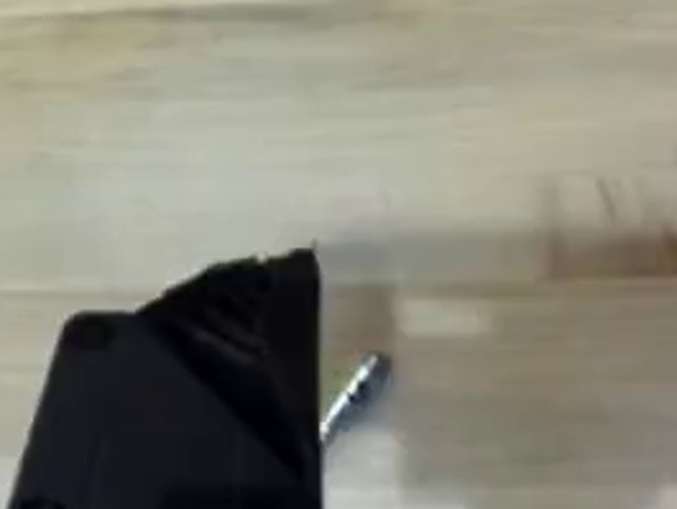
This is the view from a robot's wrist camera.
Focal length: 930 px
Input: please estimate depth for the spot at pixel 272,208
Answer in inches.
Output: 17.5 inches, roughly.
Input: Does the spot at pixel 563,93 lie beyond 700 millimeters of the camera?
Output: no
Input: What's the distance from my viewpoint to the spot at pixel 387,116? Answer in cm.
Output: Depth: 44.0 centimeters.
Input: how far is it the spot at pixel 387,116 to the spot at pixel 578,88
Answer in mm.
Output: My estimate is 90 millimeters.
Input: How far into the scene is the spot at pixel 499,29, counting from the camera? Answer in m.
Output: Estimated at 0.436 meters.
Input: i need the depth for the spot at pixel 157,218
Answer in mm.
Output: Roughly 450 millimeters from the viewpoint.
